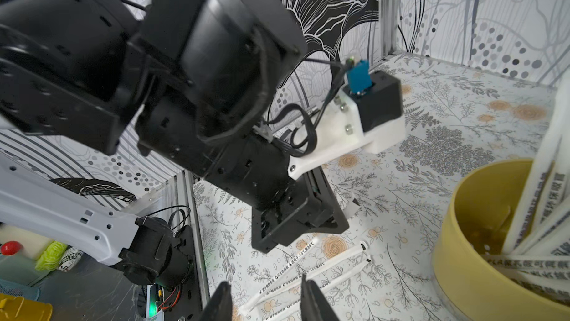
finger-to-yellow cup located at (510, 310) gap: 8 inches
